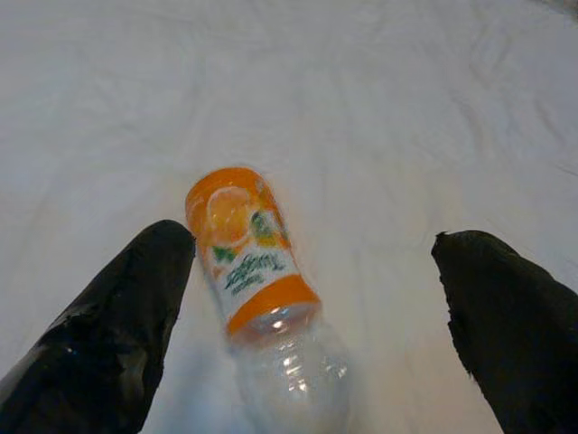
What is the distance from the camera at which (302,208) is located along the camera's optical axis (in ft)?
0.935

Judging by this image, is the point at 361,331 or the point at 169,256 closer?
the point at 169,256

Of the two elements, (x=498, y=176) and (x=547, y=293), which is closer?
(x=547, y=293)

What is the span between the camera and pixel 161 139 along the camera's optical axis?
296 mm

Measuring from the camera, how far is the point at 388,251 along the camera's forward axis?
27.7 centimetres

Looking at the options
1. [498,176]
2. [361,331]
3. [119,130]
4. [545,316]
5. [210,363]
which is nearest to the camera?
[545,316]

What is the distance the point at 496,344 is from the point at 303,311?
0.415ft

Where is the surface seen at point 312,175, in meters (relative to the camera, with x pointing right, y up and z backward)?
(0.023, 0.032, -0.307)

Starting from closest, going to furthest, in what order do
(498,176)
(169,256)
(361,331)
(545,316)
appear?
(545,316) < (169,256) < (361,331) < (498,176)

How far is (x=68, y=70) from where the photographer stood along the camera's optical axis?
0.319 meters

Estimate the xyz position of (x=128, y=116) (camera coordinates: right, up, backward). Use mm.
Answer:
(-127, 80, -303)

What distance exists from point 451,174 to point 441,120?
8.2cm

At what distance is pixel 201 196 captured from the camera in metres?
0.214

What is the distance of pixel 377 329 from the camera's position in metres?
0.238

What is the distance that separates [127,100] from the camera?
0.313 m

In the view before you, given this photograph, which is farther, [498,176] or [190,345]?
[498,176]

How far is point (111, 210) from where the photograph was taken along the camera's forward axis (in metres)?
0.250

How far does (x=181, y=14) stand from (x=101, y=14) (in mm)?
81

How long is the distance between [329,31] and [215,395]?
42.8 centimetres

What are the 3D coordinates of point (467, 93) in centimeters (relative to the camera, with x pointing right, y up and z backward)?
(22.2, 14.7, -44.4)

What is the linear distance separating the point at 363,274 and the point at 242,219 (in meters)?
0.103

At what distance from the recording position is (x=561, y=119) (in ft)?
1.492

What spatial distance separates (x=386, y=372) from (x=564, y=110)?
453 millimetres
